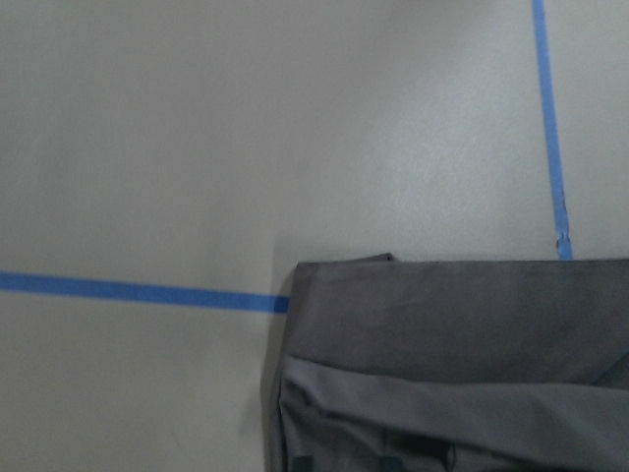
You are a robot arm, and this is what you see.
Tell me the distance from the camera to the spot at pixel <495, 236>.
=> 29.3 centimetres.
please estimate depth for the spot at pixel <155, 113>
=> 28.6 centimetres.
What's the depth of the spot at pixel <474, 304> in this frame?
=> 27.5 centimetres.
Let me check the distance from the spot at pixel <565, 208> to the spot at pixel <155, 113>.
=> 27.5 centimetres.
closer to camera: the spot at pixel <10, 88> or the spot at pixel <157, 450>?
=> The spot at pixel <157, 450>.
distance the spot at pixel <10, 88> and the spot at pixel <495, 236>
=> 31.5 centimetres.
